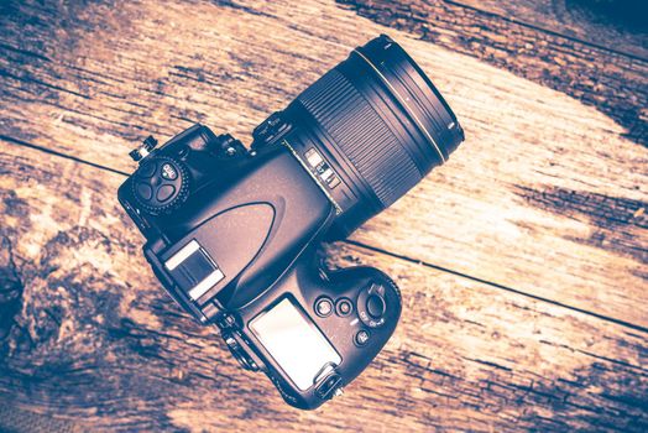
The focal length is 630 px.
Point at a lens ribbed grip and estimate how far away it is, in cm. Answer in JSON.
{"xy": [361, 136], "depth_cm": 35.1}
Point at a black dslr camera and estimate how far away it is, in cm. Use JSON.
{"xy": [286, 214], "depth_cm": 33.2}
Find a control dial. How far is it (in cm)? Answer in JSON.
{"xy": [160, 184], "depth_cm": 31.8}
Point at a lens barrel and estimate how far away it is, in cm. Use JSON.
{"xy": [381, 126], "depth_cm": 35.3}
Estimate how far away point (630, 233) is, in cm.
42.9
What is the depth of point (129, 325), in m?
0.417
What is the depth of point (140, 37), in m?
0.421
